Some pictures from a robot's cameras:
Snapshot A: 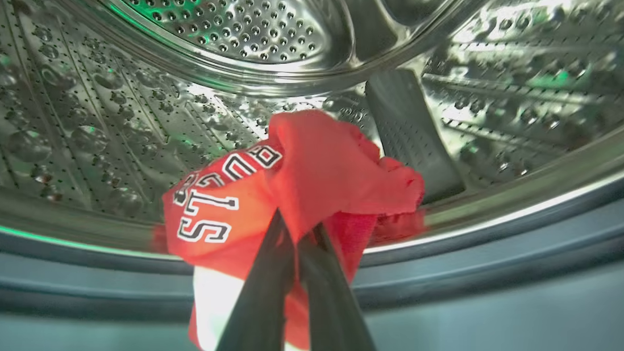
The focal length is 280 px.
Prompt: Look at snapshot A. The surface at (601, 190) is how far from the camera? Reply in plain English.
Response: 5 inches from the camera.

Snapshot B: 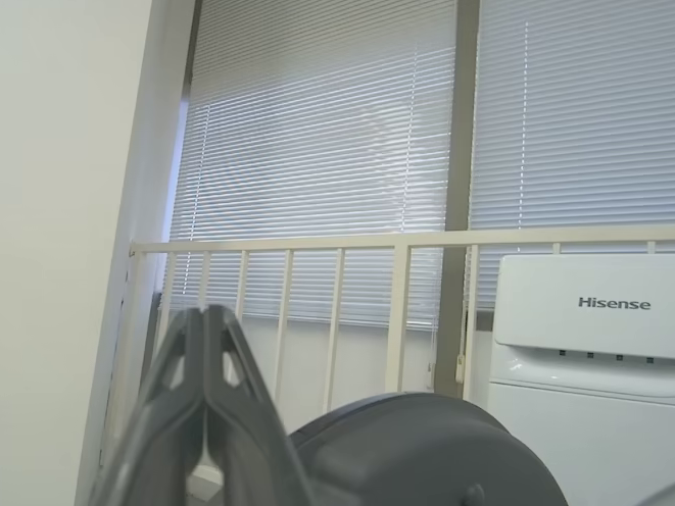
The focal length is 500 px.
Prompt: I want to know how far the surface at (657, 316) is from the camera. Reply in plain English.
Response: That's 18 inches.

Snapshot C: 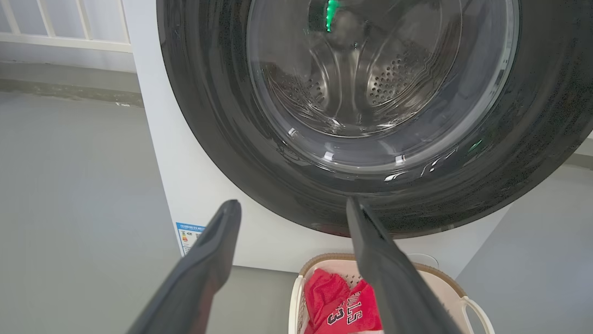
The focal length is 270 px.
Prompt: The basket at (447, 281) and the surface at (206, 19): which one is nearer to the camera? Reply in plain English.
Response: Pretty sure it's the surface at (206, 19).

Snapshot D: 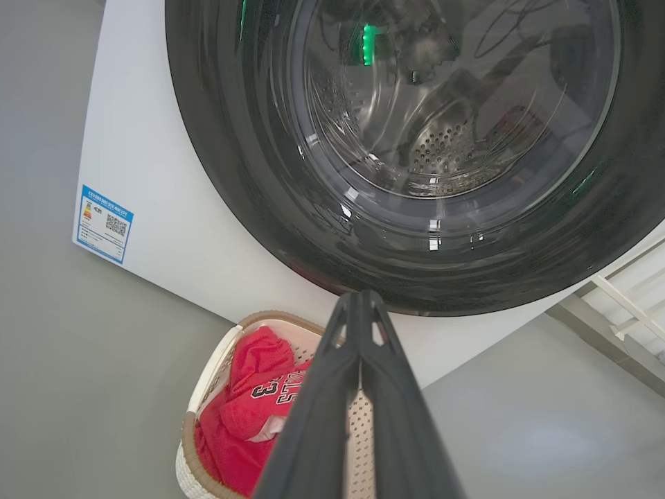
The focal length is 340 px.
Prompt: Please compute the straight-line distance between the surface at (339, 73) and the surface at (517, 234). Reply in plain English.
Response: Looks like 10 inches.

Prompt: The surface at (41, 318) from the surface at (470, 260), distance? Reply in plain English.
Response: Around 20 inches, point to point.

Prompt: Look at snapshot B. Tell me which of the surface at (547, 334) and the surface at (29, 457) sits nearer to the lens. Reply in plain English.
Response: The surface at (547, 334), I think.

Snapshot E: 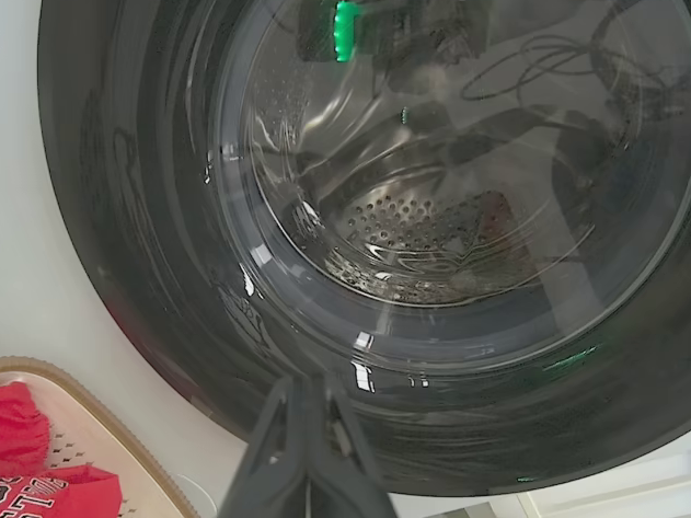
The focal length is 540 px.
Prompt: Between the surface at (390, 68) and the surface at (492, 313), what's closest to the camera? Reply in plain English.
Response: The surface at (390, 68) sits closer.

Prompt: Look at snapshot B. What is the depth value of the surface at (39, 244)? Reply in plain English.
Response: About 45 inches.

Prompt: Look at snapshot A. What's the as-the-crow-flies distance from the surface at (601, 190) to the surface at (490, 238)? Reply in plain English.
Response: It's about 2 inches.

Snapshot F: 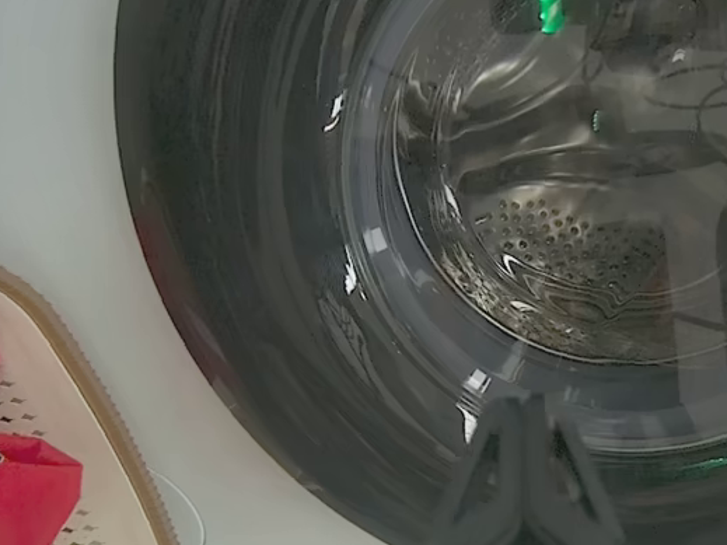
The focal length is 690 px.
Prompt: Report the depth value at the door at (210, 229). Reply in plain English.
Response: 14 inches.

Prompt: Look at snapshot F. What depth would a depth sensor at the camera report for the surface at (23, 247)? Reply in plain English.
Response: Roughly 17 inches.

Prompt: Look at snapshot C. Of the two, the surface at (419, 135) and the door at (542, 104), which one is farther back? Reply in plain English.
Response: Probably the surface at (419, 135).

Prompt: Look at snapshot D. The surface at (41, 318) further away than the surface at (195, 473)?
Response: yes

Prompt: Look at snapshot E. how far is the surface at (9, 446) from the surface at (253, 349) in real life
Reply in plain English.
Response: Best guess: 7 inches.

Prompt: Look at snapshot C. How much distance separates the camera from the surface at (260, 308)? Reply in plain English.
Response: It's 20 inches away.

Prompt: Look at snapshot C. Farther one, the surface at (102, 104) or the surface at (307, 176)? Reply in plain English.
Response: The surface at (102, 104) is further.

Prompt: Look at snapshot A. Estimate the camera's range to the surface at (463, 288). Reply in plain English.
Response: Estimated at 5 inches.

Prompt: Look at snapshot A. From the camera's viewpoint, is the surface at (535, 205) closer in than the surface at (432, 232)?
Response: yes

